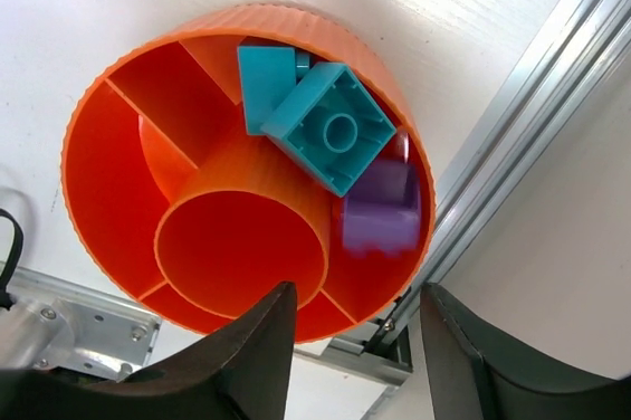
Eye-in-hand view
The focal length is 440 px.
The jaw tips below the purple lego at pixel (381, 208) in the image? Yes.
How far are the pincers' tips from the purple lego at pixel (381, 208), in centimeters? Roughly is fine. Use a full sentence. The gap between the jaw tips and the purple lego at pixel (381, 208) is about 5cm.
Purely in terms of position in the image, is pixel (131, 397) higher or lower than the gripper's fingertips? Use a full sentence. In the image, pixel (131, 397) appears lower than the gripper's fingertips.
